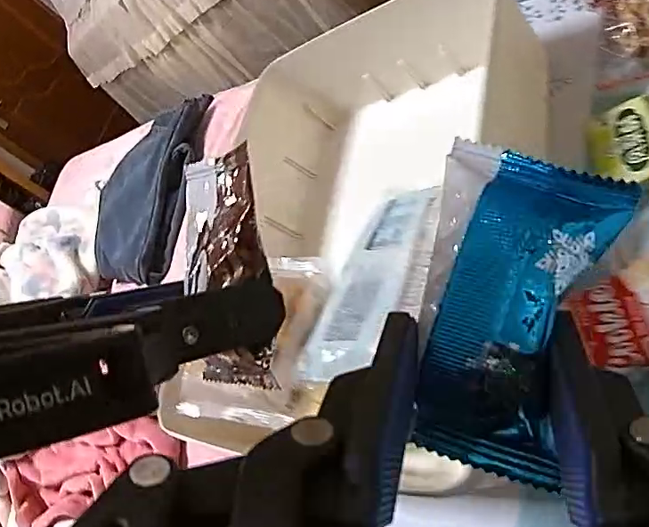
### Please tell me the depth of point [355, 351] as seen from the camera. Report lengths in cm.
29.0

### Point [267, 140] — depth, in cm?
45.6

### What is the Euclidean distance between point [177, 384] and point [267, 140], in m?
0.213

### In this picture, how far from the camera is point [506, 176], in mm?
120

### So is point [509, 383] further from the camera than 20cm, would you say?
no

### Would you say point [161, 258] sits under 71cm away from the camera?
no

